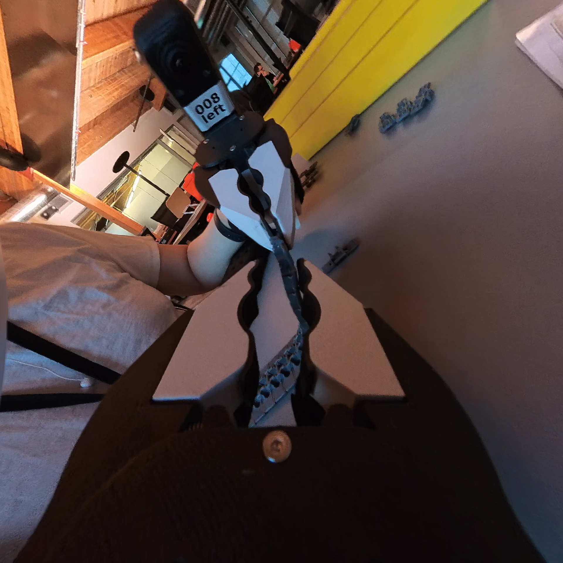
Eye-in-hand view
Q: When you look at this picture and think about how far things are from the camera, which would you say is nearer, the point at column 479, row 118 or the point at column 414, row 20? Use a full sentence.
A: Comparing the point at column 479, row 118 and the point at column 414, row 20, the smaller distance from the camera belongs to the point at column 479, row 118.
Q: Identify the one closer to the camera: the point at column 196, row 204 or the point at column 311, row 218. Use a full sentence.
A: Between the point at column 196, row 204 and the point at column 311, row 218, the lens is nearest to the point at column 311, row 218.
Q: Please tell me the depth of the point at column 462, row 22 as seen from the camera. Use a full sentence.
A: The point at column 462, row 22 appears at a camera distance of 25.9 cm.
